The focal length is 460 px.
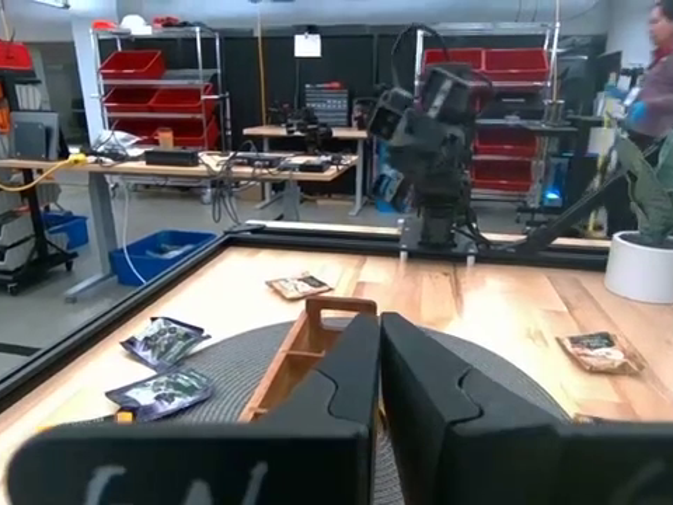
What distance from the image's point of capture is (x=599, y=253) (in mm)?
737

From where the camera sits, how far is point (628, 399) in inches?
15.68

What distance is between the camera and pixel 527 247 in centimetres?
72.2

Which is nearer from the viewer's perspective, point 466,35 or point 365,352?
point 365,352

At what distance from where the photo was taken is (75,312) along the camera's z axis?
2.460 m

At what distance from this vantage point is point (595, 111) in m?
3.723

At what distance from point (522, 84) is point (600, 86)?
0.646 meters

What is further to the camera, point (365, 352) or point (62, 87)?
point (62, 87)

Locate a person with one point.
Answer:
(672, 63)

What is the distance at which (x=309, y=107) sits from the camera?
15.657 ft

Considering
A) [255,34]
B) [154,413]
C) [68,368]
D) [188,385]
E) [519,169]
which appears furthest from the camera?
[255,34]

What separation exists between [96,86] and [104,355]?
5.330 meters

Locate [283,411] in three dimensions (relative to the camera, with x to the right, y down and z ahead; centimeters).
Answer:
(-0.7, 2.2, 6.2)

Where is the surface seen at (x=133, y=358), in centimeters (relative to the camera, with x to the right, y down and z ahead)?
(-20.6, 10.8, 46.0)

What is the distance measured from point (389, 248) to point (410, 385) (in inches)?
27.35

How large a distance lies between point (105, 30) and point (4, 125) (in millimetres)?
2920

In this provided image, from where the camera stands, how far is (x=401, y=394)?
84 millimetres

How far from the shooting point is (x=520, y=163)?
13.883 feet
